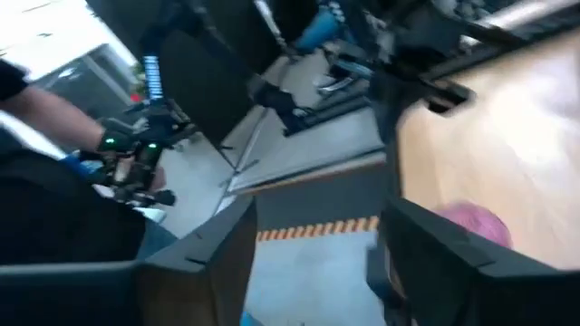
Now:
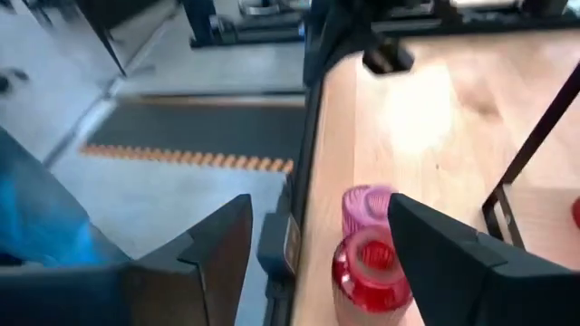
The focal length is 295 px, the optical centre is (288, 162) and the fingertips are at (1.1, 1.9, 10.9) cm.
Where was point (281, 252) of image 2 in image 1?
[385, 276]
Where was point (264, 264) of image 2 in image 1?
[377, 292]
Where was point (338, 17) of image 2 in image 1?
[390, 81]
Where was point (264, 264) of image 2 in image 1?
[377, 292]
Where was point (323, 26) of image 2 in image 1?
[381, 92]
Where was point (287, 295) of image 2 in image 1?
[405, 319]
